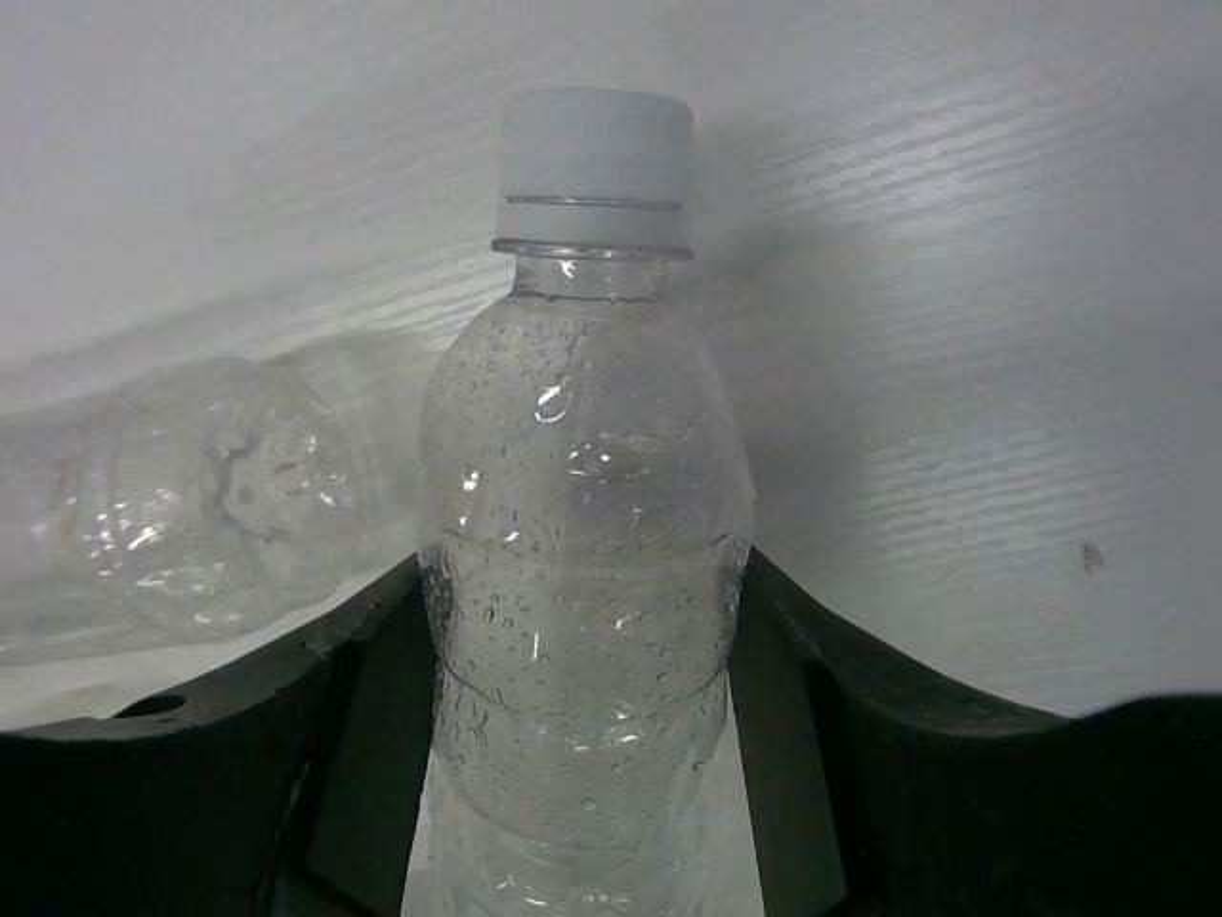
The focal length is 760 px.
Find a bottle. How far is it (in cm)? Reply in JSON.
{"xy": [180, 507], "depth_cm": 21.3}
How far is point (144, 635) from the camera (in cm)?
22.6
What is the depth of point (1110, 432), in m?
0.159
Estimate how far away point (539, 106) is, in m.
0.110
